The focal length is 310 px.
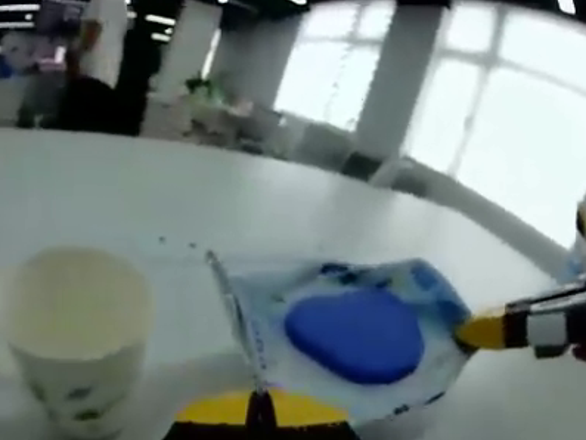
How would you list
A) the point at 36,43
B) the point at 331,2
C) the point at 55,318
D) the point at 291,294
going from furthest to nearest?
1. the point at 331,2
2. the point at 36,43
3. the point at 291,294
4. the point at 55,318

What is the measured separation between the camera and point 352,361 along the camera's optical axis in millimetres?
154

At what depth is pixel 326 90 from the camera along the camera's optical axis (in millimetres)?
3631

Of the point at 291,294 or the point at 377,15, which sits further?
the point at 377,15

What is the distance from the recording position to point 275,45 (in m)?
4.56

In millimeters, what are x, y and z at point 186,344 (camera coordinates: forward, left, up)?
(193, 72, -84)

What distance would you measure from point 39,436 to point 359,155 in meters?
2.61

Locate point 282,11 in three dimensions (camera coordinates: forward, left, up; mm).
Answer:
(4469, 62, 3562)

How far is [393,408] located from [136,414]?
0.14m

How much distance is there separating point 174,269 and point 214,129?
3.03m

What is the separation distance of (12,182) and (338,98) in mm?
3564

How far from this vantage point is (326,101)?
3627 mm

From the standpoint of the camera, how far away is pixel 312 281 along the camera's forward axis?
0.21 metres

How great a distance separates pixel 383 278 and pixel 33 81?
2.31 meters

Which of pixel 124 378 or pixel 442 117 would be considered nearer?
pixel 124 378

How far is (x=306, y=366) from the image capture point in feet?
0.49

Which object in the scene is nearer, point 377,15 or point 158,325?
point 158,325

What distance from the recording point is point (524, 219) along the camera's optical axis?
1819mm

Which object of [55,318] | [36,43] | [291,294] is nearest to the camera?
[55,318]

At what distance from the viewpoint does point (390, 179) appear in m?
1.42

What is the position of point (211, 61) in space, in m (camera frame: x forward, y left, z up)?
(5.685, 1.545, 3.291)

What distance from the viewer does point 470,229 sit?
4.198ft

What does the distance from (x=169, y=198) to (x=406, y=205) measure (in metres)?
0.90
